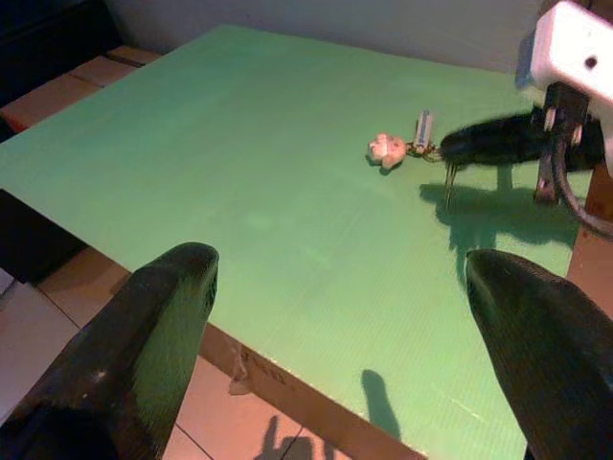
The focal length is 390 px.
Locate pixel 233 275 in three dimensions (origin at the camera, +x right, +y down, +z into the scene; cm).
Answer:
(-6.0, 3.5, 30.5)

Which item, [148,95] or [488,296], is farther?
[148,95]

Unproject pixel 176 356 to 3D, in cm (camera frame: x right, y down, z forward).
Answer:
(-2.5, 2.4, 7.4)

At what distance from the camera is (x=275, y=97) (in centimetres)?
47.9

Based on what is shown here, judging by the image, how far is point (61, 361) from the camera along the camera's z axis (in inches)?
2.24

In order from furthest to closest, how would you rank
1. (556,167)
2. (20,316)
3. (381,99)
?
1. (20,316)
2. (381,99)
3. (556,167)

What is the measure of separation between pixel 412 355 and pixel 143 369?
0.224 metres

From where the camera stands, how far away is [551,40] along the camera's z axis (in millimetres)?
175

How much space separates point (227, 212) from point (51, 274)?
0.813m

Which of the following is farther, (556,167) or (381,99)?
(381,99)

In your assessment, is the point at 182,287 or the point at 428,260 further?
the point at 428,260

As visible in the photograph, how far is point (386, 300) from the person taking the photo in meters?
0.282

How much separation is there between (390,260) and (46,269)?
0.929 meters

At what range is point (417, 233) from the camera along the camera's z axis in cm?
32.0

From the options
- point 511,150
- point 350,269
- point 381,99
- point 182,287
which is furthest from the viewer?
point 381,99

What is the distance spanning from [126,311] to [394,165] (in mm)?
341

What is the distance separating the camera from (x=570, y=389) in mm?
61

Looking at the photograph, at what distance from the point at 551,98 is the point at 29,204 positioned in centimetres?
43.9

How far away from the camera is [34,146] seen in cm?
44.9

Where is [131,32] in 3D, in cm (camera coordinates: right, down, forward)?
(-39.1, -43.8, 84.1)

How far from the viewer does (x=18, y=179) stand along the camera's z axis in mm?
407

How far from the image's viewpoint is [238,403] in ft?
2.395

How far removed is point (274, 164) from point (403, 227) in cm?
14.8
